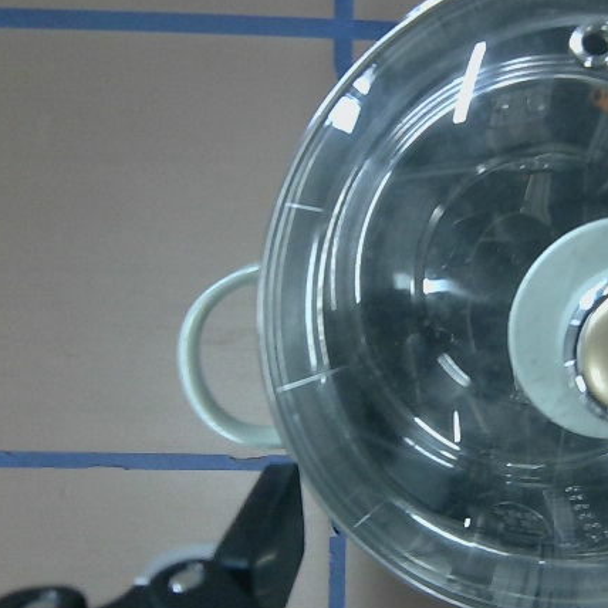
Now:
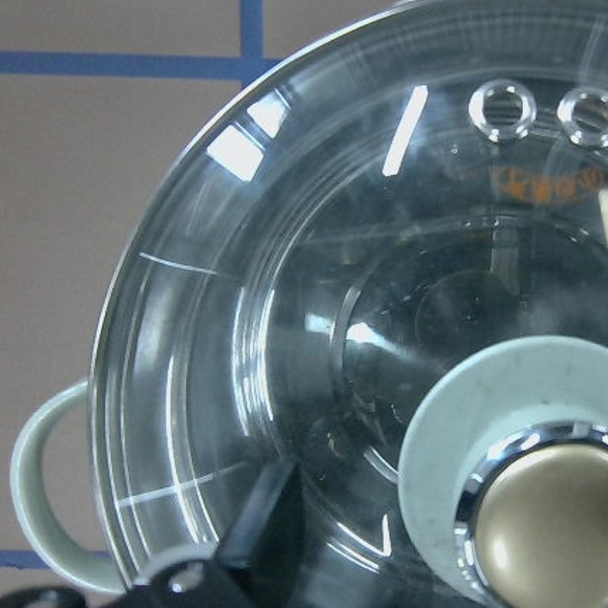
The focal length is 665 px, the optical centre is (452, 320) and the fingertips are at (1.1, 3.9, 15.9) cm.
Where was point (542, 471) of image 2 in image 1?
out of view
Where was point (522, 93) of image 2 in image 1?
out of view
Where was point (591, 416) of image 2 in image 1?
out of view
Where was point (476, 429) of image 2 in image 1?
[573, 285]
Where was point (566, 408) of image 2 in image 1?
out of view
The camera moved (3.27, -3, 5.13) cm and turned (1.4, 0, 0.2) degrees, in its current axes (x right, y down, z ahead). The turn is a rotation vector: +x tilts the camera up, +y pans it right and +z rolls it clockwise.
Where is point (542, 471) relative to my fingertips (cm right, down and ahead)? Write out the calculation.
In image 1: out of view, so can't triangulate
Estimated depth ≈ 13.0 cm
Right of the camera = (x - centre x) * depth / focal length = (542 - 452) * 13.0 / 665 = 1.8 cm
Down from the camera = (y - centre y) * depth / focal length = (471 - 320) * 13.0 / 665 = 3.0 cm
Offset = (right, down, depth) - fingertips = (1.8, 3.0, 13.0) - (1.1, 3.9, 15.9) = (0.7, -0.9, -2.9) cm
Would closing now pinch that exact spot? maybe
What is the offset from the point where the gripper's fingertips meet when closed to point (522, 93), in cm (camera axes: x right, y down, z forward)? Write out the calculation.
In image 1: out of view, so can't triangulate
Estimated depth ≈ 19.0 cm
Right of the camera = (x - centre x) * depth / focal length = (522 - 452) * 19.0 / 665 = 2.0 cm
Down from the camera = (y - centre y) * depth / focal length = (93 - 320) * 19.0 / 665 = -6.5 cm
Offset = (right, down, depth) - fingertips = (2.0, -6.5, 19.0) - (1.1, 3.9, 15.9) = (0.9, -10.4, 3.1) cm
Would closing now pinch that exact spot? no
